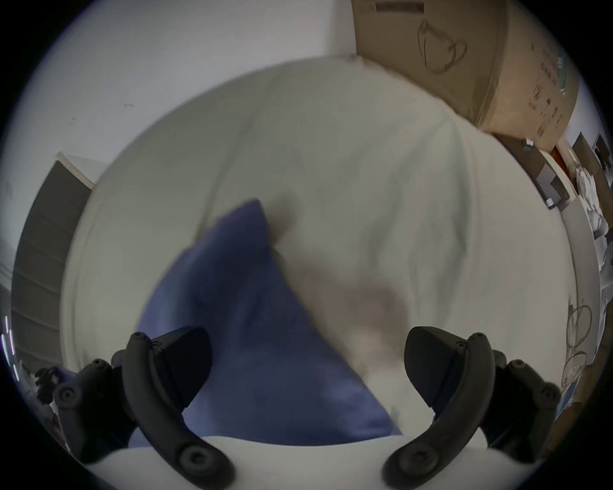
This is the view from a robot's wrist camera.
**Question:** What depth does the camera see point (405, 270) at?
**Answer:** Approximately 9.3 centimetres.

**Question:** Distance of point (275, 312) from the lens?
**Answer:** Approximately 9.5 centimetres.

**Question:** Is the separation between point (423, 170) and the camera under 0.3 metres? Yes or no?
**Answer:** Yes.

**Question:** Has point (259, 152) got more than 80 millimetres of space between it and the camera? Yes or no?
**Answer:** Yes.

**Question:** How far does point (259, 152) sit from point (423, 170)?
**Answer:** Approximately 14.6 centimetres.

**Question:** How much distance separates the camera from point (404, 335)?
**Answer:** Approximately 8.0 centimetres.

